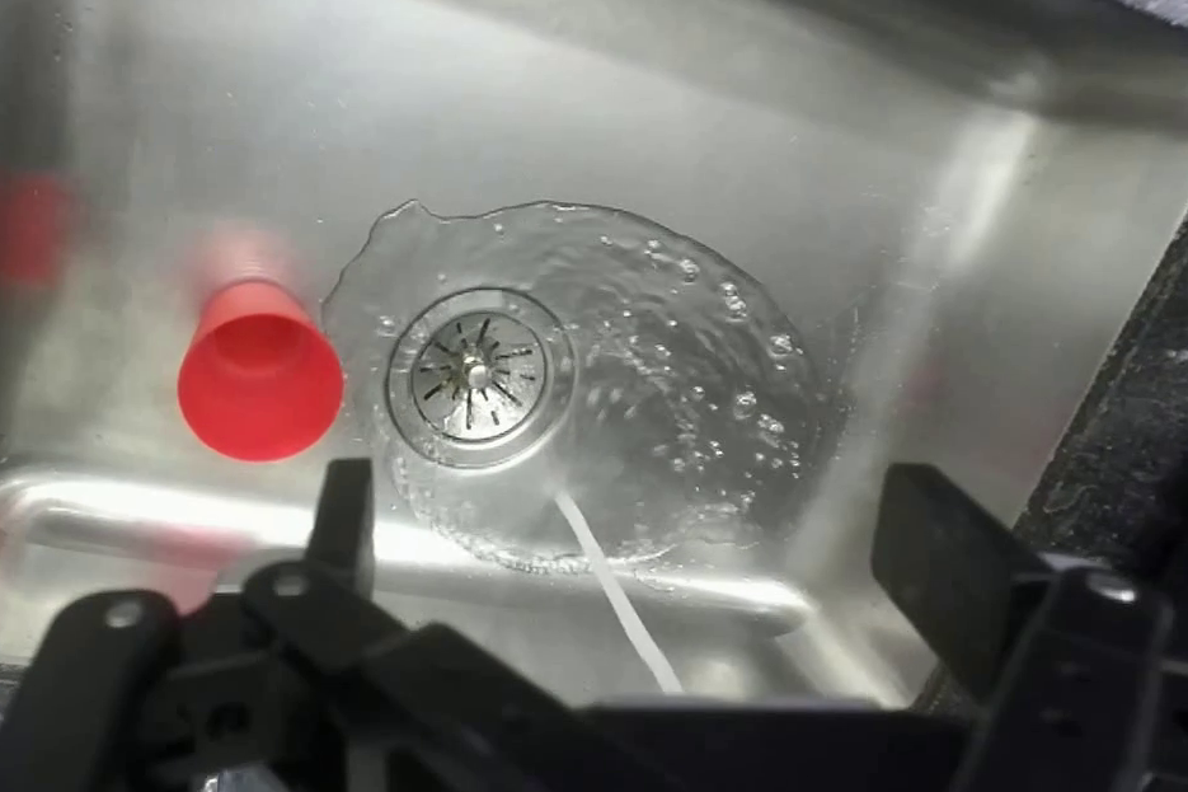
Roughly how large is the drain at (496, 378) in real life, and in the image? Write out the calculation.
Real size ≈ 10.9 cm
Endpoints: (389, 378), (572, 378)
Size in the image = 572 - 389 = 183 px
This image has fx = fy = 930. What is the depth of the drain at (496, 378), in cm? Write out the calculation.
Distance from the camera = focal length · real size / size in the image = 930 · 10.9 / 183 = 55.4 cm
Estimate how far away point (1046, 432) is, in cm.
50.0
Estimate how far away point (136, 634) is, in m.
0.103
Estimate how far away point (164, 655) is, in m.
0.104
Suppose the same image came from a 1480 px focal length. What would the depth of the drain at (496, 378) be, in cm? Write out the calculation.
Distance from the camera = focal length · real size / size in the image = 1480 · 10.9 / 183 = 88.2 cm
